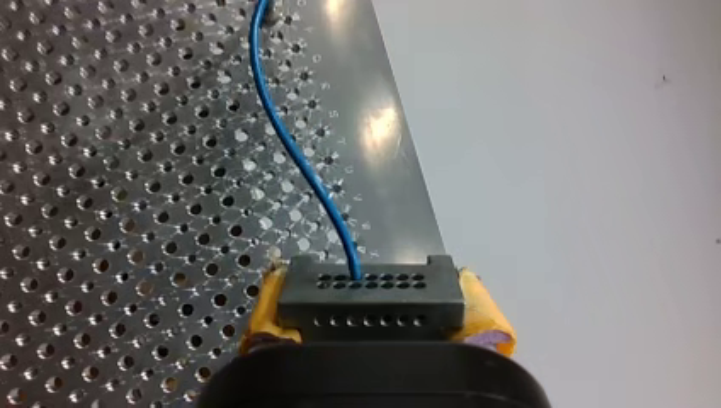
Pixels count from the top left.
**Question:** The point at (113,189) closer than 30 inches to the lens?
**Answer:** yes

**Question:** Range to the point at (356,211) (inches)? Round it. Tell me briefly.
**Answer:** It's 13 inches away.

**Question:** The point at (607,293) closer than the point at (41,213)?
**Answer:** no

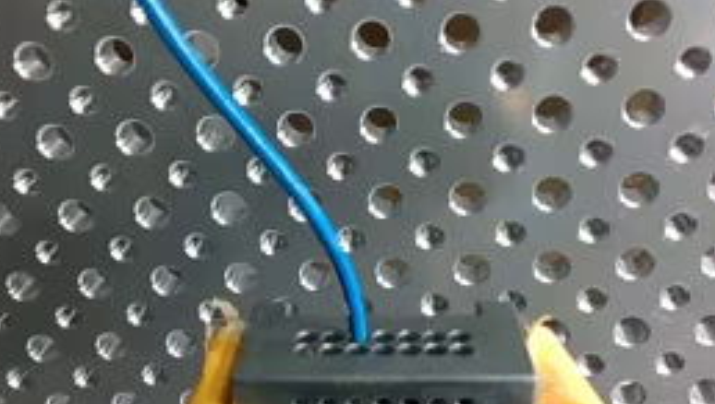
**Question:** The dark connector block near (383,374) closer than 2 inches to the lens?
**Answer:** no

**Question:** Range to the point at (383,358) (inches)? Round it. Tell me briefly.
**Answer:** It's 5 inches away.

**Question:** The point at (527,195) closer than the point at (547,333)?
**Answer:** no

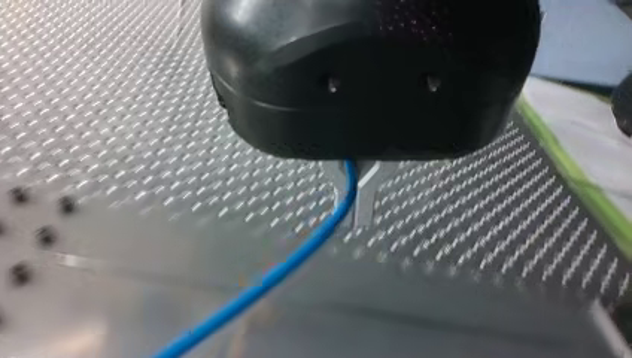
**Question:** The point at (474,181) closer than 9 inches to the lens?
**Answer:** no

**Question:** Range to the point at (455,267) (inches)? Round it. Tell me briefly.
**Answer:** It's 14 inches away.

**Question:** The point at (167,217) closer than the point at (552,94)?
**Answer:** yes

